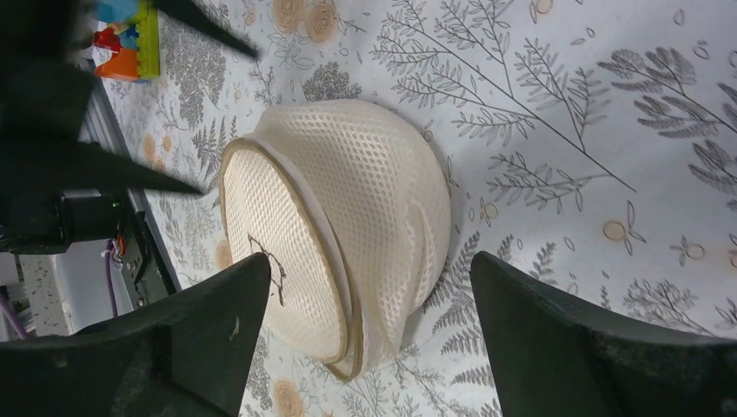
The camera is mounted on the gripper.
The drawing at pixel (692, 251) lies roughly 126 millimetres from the fingertips.
